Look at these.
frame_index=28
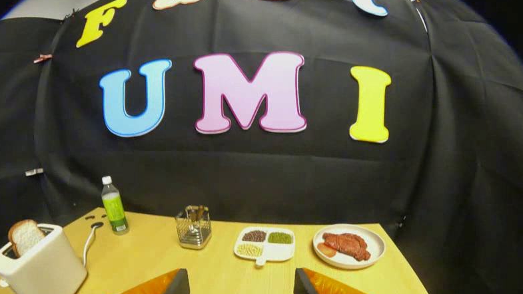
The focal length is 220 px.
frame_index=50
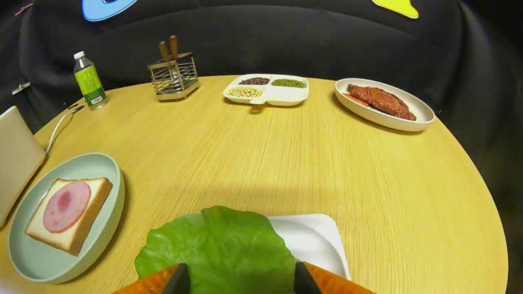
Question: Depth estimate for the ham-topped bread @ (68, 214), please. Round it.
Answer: 16 cm

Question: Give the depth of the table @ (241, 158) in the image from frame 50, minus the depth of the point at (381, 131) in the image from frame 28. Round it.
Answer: -44 cm

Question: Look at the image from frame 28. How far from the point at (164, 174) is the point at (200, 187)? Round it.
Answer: 15 cm

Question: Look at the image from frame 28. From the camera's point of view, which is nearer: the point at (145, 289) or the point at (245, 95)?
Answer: the point at (145, 289)

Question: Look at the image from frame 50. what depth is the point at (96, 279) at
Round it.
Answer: 11 cm

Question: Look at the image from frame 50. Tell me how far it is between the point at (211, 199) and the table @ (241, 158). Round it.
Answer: 8 cm

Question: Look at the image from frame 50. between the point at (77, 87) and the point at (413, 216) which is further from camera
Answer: the point at (77, 87)

